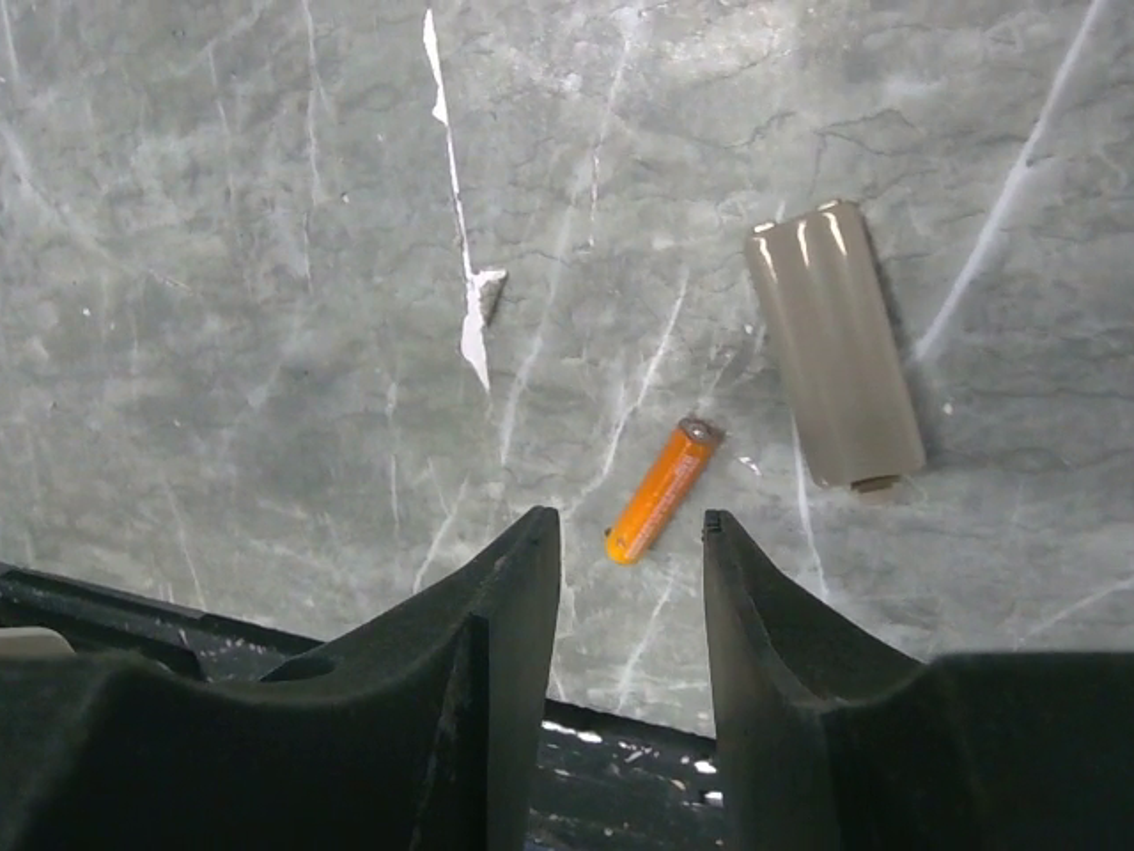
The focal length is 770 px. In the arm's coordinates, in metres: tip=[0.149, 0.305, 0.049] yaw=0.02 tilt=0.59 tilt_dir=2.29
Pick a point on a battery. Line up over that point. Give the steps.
Battery: pixel (661, 490)
Going straight down, the gripper lands at: (694, 443)
Gap right in the picture ~ -0.007 m
Gap up in the picture ~ -0.013 m
Picture right, in the arm's axes = (cos(yaw), sin(yaw)) = (cos(0.02), sin(0.02)) = (1.000, 0.020)
Picture up, in the arm's axes = (-sin(yaw), cos(yaw)) = (-0.020, 1.000)
Move = gap right * picture right + gap up * picture up = -0.007 * (1.000, 0.020) + (-0.013) * (-0.020, 1.000) = (-0.007, -0.013) m
New position = tip + move = (0.149, 0.305) + (-0.007, -0.013) = (0.142, 0.292) m
Distance to move = sqrt((-0.007)**2 + (-0.013)**2) = 0.015 m
Lined up before moving (within 0.02 m)? 0.015 < 0.02, so yes
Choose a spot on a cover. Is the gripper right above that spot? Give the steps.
Cover: pixel (831, 343)
Going straight down, the gripper lands at: (694, 443)
Gap right in the picture ~ 0.030 m
Gap up in the picture ~ 0.029 m
Picture right, in the arm's axes = (cos(yaw), sin(yaw)) = (cos(0.02), sin(0.02)) = (1.000, 0.020)
Picture up, in the arm's axes = (-sin(yaw), cos(yaw)) = (-0.020, 1.000)
Move = gap right * picture right + gap up * picture up = 0.030 * (1.000, 0.020) + 0.029 * (-0.020, 1.000) = (0.029, 0.030) m
New position = tip + move = (0.149, 0.305) + (0.029, 0.030) = (0.178, 0.335) m
Distance to move = sqrt(0.029**2 + 0.030**2) = 0.042 m
Lined up (within 0.02 m)? 0.042 >= 0.02, so no
